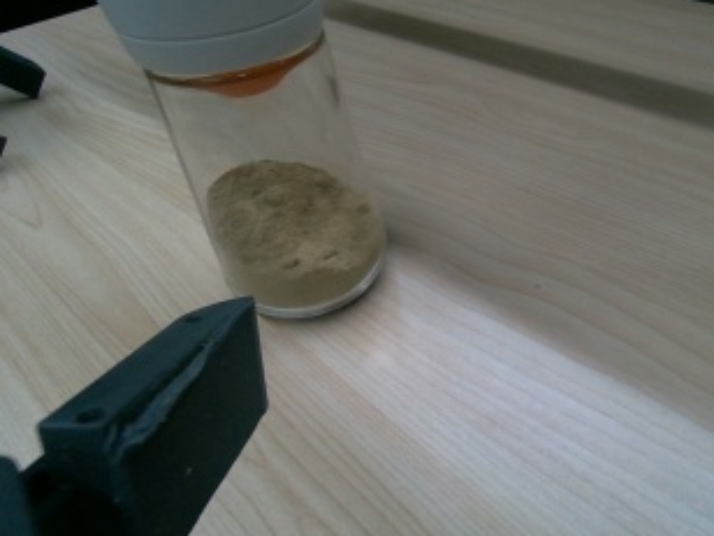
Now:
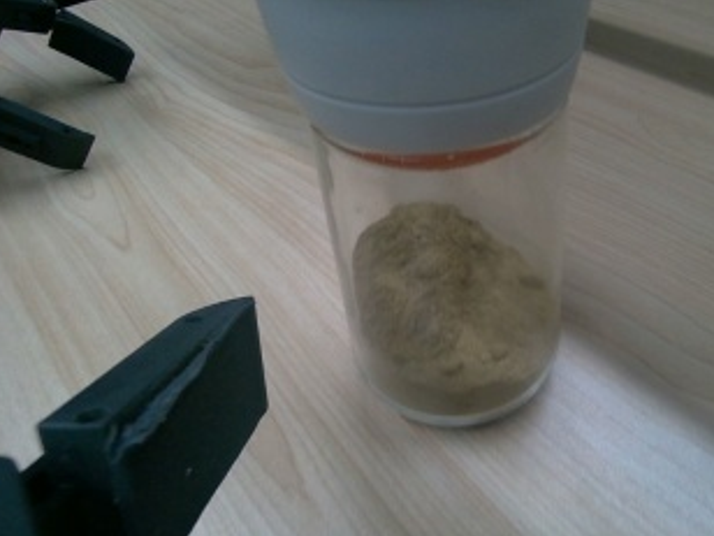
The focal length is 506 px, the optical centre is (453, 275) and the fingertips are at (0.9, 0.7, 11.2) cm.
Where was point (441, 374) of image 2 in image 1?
[281, 268]
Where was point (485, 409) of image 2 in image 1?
[323, 300]
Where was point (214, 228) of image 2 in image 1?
[118, 205]
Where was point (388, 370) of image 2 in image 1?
[238, 268]
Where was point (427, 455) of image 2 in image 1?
[282, 342]
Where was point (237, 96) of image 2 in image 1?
[142, 104]
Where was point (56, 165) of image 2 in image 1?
out of view
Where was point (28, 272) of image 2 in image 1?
out of view
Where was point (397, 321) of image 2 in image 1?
[248, 235]
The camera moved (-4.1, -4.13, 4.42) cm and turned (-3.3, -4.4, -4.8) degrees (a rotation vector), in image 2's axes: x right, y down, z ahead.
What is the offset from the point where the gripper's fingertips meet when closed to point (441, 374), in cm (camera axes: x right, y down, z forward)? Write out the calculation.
In image 1: (281, 268)
Lens distortion: small
Corrected for the turn = (281, 268) rotated by (3.3, 4.4, 4.8) degrees = (325, 227)
Disparity in y = 227 − 374 = -147 px
Pixels from centre = 227 − 275 = -48 px
Depth = (focal length × move down − pixels from centre × move ahead) / disparity = (506 × (-4.13) − (-48) × 4.42) / (-147) = (-2089.78 − (-212.16)) / (-147) = -1877.62 / (-147) = 12.8 cm
Right of the camera = (x − centre x) × depth / focal length = (441 − 453) × 12.8 / 506 = -0.3 cm
Down from the camera = (y − centre y) × depth / focal length = (374 − 275) × 12.8 / 506 = 2.5 cm
From the fingertips = (right, down, depth) − fingertips = (-0.3, 2.5, 12.8) − (0.9, 0.7, 11.2) = (-1.2, 1.8, 1.6) cm
Between the fingers? no
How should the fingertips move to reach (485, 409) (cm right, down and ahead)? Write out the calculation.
In image 1: (323, 300)
Lens distortion: small
Corrected for the turn = (323, 300) rotated by (3.3, 4.4, 4.8) degrees = (363, 262)
Disparity in y = 262 − 409 = -147 px
Pixels from centre = 262 − 275 = -13 px
Depth = (focal length × move down − pixels from centre × move ahead) / disparity = (506 × (-4.13) − (-13) × 4.42) / (-147) = (-2089.78 − (-57.46)) / (-147) = -2032.32 / (-147) = 13.8 cm
Right of the camera = (x − centre x) × depth / focal length = (485 − 453) × 13.8 / 506 = 0.9 cm
Down from the camera = (y − centre y) × depth / focal length = (409 − 275) × 13.8 / 506 = 3.7 cm
From the fingertips = (right, down, depth) − fingertips = (0.9, 3.7, 13.8) − (0.9, 0.7, 11.2) = (0.0, 3.0, 2.6) cm
Between the fingers? no
